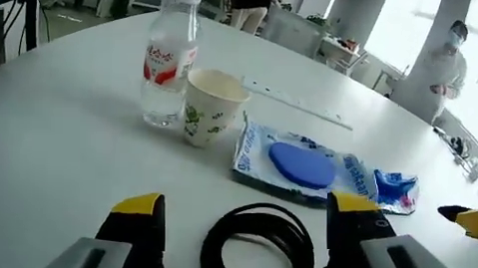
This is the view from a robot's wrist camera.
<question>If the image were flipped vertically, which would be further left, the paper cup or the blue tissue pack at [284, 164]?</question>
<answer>The paper cup.</answer>
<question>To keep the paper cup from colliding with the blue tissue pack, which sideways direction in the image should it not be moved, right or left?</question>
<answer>Right.</answer>
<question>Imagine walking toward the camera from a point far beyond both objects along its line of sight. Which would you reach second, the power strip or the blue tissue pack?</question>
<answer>The blue tissue pack.</answer>
